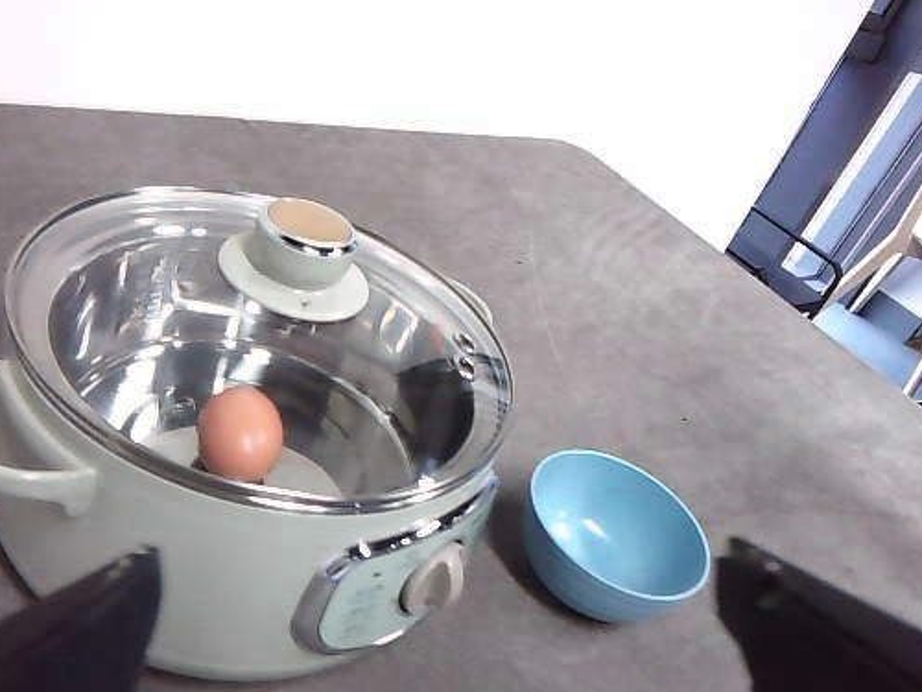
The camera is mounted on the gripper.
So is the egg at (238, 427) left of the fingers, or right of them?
Left

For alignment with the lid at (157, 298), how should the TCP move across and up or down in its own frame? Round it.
Left: 0.15 m and down: 0.03 m

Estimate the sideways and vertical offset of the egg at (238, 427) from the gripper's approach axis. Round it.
Left: 0.10 m and down: 0.09 m

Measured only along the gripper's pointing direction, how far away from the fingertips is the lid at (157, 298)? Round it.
0.32 m

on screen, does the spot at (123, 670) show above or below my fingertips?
Below

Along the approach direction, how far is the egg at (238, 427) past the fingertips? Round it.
0.27 m

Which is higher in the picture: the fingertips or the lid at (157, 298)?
The lid at (157, 298)

